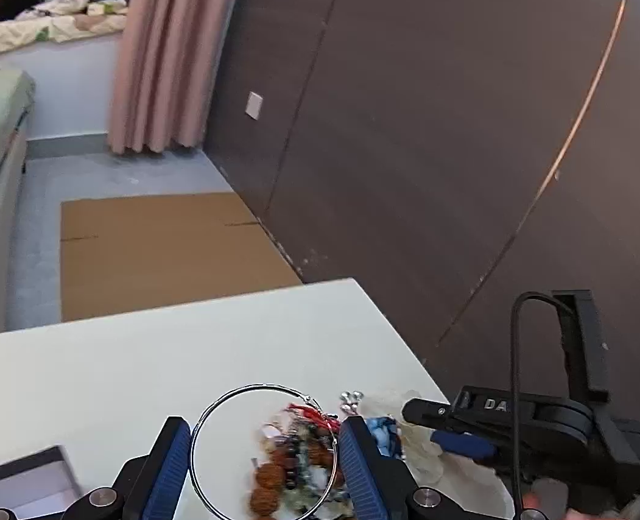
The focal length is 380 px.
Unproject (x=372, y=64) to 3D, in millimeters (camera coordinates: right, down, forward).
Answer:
(143, -488, 837)

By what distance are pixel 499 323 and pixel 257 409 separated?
53.7 centimetres

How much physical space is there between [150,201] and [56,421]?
119.6 cm

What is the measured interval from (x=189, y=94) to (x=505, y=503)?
1.68 metres

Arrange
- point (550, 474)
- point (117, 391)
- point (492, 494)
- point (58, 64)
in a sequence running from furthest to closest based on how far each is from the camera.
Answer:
point (58, 64), point (492, 494), point (117, 391), point (550, 474)

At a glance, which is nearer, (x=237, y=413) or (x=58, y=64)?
(x=237, y=413)

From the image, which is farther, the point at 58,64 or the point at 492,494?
the point at 58,64

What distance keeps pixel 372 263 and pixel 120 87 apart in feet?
3.87

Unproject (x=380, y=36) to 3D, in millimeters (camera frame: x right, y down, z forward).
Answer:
(166, -555, 803)

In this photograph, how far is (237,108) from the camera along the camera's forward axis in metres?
1.42

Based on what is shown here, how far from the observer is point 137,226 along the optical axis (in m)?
1.12

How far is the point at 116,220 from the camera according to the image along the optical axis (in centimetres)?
110.6

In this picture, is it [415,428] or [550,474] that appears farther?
[415,428]

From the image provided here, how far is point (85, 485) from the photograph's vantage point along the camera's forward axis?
0.16m

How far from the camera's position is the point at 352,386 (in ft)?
1.01

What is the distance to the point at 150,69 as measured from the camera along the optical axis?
1244mm

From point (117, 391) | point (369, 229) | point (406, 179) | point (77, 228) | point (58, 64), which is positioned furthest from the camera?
point (58, 64)

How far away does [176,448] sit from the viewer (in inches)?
3.46

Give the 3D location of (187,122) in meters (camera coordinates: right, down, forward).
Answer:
(-0.558, -0.637, 1.527)

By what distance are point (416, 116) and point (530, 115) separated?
0.26 meters

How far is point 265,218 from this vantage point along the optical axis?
1298mm

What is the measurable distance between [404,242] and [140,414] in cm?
69.4

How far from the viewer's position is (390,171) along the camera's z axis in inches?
32.93
